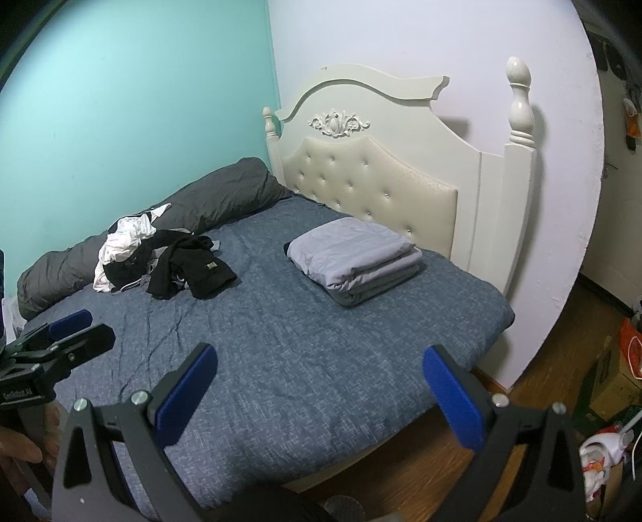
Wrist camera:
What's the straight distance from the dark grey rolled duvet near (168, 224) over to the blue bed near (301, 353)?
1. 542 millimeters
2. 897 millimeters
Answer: 2.
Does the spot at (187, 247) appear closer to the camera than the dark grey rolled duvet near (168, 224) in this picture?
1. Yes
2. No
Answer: 1.
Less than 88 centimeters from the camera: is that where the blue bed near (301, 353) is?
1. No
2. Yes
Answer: 2.
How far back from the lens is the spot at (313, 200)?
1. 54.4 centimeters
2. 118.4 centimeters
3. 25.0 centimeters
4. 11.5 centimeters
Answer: 2.
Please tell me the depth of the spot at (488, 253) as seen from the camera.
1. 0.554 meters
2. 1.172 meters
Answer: 1.
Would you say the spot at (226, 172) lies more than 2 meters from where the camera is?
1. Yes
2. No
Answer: 2.
